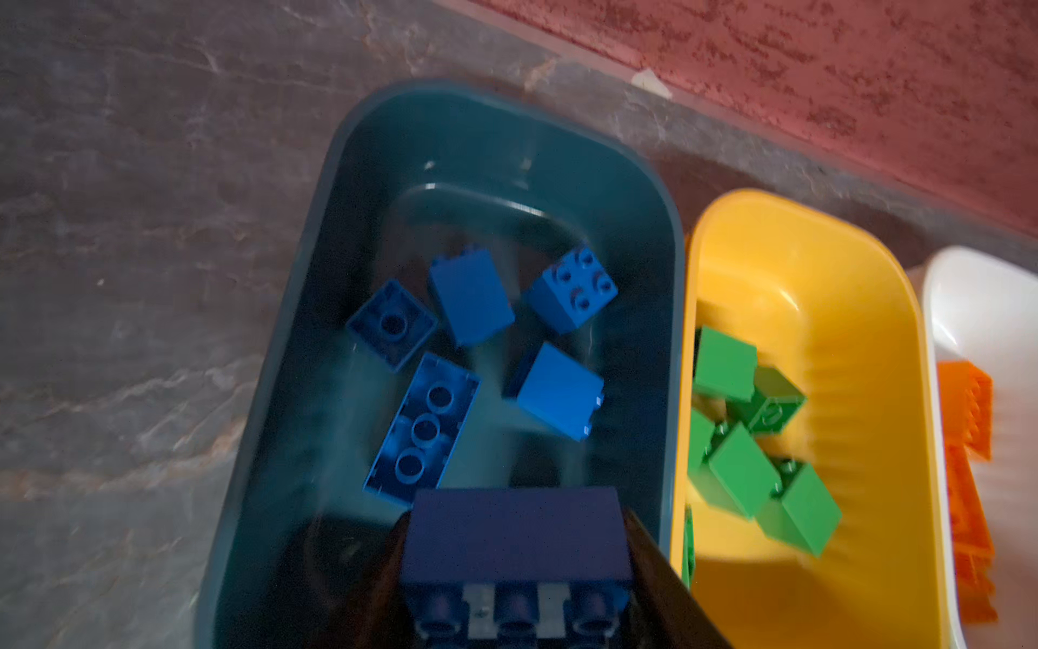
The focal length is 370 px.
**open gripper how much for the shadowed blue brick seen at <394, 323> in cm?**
About 3.3 cm.

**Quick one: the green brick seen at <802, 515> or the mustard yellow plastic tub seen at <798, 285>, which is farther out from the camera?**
The mustard yellow plastic tub.

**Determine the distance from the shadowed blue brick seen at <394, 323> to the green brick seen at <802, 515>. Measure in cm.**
About 24.9 cm.

